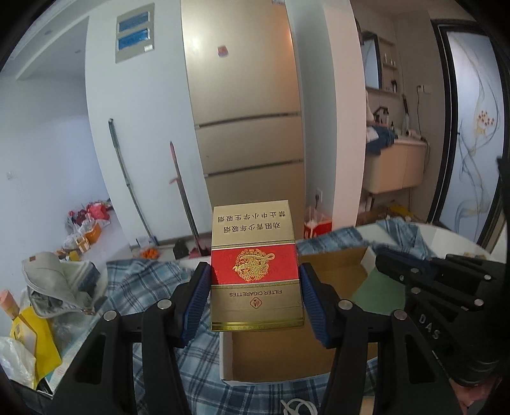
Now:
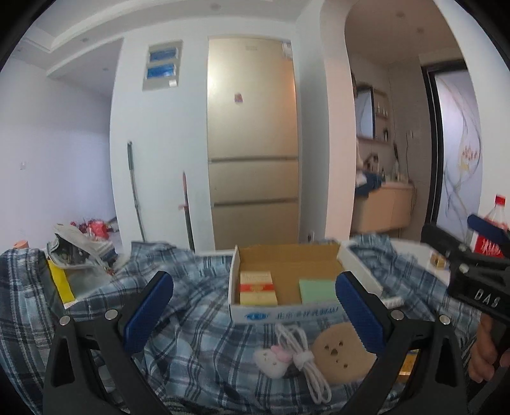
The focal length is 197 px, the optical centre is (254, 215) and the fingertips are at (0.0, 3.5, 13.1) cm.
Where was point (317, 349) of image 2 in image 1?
out of view
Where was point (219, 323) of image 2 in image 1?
[214, 383]
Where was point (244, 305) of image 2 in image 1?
[239, 383]
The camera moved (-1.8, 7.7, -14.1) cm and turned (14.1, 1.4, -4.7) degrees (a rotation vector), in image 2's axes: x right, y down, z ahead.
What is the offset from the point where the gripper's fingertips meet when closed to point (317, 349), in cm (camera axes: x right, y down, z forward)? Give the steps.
Match in image 1: out of view, so can't triangulate
Depth ≈ 18.1 cm
Right of the camera ≈ 7.3 cm
Down from the camera ≈ 15.5 cm
From the fingertips = (right, down, depth) − fingertips = (7.3, 15.5, 18.1) − (0.0, 3.5, 13.1) = (7.3, 12.0, 5.0) cm
Between the fingers? no
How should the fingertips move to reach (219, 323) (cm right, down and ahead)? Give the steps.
Match in image 1: (214, 383)
Lens distortion: too large to triangulate
Depth ≈ 25.5 cm
Right of the camera ≈ -5.3 cm
Down from the camera ≈ 16.0 cm
From the fingertips = (right, down, depth) − fingertips = (-5.3, 16.0, 25.5) − (0.0, 3.5, 13.1) = (-5.3, 12.5, 12.4) cm
Between the fingers? no
